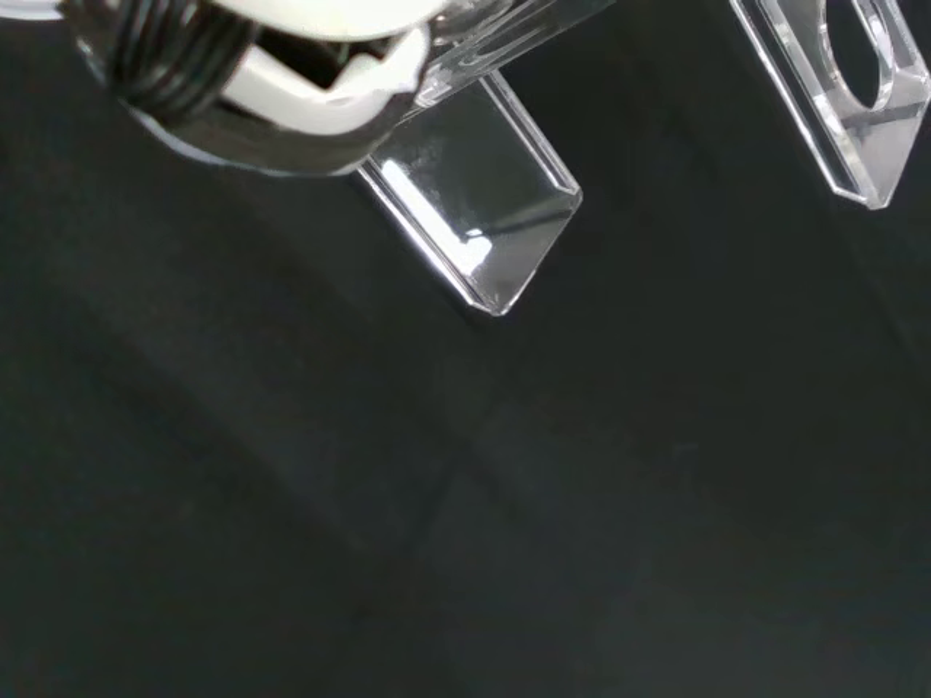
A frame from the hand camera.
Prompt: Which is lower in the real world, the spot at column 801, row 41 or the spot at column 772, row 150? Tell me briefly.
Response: The spot at column 772, row 150 is lower.

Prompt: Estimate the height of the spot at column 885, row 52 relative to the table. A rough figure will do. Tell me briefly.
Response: It's 17 cm up.

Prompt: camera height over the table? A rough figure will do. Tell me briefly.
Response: The camera is at 31 cm.

